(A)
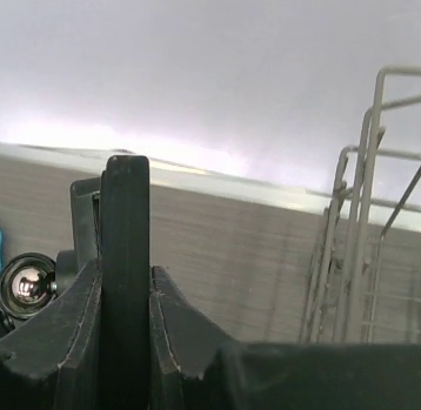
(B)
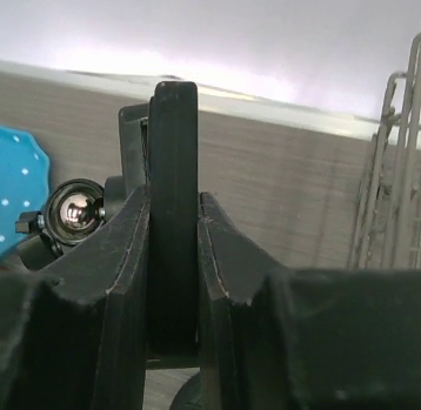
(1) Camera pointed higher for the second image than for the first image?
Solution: no
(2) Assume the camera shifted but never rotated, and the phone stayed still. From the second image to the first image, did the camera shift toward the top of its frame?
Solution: yes
